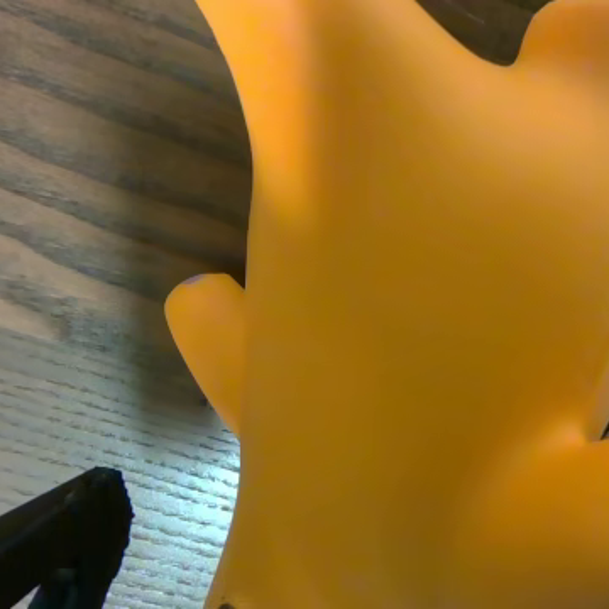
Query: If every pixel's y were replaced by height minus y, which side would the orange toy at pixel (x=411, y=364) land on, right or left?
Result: right
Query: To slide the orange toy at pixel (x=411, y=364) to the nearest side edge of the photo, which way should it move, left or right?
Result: right
